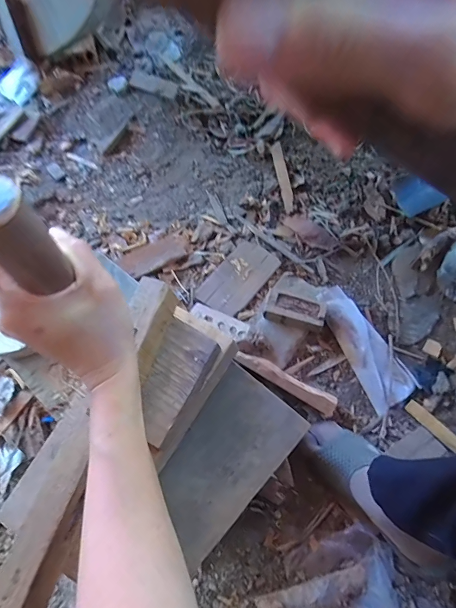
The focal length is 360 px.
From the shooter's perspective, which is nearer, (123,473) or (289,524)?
(123,473)

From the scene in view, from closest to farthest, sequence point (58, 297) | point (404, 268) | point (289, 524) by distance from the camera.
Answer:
point (58, 297) < point (289, 524) < point (404, 268)

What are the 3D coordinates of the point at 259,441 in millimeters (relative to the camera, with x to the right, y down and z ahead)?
(43, 186, 481)

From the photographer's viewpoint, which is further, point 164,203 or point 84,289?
point 164,203

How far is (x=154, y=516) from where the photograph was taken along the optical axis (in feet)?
0.723

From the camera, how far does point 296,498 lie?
0.562 m

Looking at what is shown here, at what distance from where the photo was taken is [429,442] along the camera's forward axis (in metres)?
0.552

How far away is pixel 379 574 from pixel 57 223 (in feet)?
2.844

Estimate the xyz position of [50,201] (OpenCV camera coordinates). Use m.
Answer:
(-0.406, -0.235, 0.816)

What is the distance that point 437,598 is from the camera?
0.495 metres

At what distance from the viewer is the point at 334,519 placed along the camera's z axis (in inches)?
20.92

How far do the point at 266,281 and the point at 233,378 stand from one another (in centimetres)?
23.9

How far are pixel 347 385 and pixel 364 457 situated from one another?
0.129 metres

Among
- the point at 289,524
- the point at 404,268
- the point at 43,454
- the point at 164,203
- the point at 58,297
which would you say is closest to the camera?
the point at 58,297

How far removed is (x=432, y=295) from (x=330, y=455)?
1.197ft

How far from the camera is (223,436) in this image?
1.591 ft

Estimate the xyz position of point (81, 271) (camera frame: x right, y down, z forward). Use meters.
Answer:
(-0.095, -0.021, 0.230)

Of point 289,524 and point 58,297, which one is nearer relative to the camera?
point 58,297

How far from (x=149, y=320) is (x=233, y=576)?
40.3cm

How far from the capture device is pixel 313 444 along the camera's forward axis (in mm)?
570

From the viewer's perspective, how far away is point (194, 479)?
1.530 feet

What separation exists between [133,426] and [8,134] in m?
0.953

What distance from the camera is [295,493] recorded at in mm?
559
